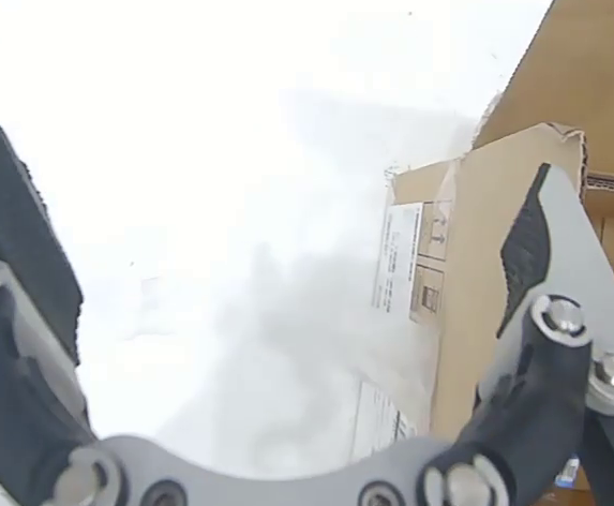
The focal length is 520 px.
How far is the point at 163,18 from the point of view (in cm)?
39.2

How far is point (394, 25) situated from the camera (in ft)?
1.35

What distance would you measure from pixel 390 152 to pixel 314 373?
18.7 centimetres

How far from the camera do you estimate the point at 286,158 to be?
1.359ft

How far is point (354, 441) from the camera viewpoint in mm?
438

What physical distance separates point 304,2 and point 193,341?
0.958ft

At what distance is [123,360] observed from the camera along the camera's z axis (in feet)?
1.36

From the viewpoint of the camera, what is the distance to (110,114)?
396 mm

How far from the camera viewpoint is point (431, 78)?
16.54 inches

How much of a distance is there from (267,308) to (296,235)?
62 millimetres

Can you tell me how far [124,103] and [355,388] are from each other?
0.965 feet

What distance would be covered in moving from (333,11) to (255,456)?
364 millimetres

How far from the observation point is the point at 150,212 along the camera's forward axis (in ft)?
1.33

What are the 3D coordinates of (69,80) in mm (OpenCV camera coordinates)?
(-195, -137, 389)

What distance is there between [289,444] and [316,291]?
119mm

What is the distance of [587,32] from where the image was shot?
20.1 cm

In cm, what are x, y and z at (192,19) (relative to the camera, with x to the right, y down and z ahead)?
(-9.5, -19.2, 39.5)

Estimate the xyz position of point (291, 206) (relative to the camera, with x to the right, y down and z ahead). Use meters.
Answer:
(-0.012, -0.038, 0.418)
